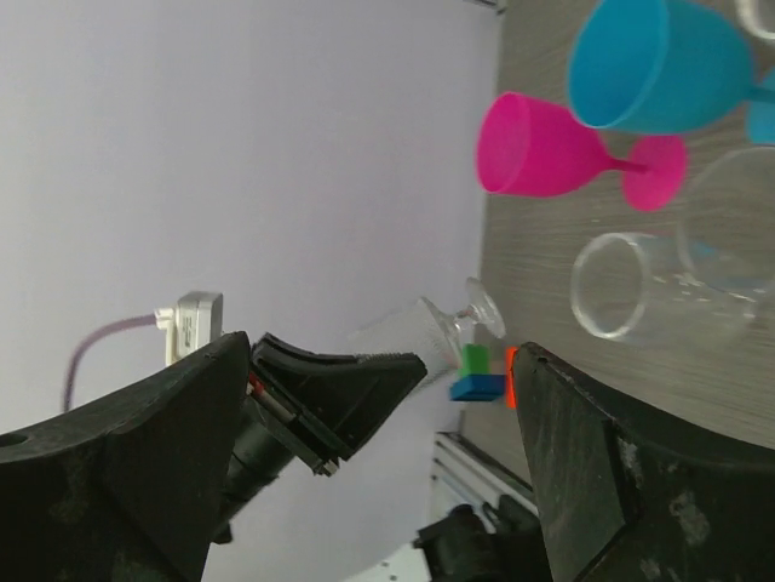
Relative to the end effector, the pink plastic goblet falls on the right.
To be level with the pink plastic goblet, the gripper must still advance 10 inches.
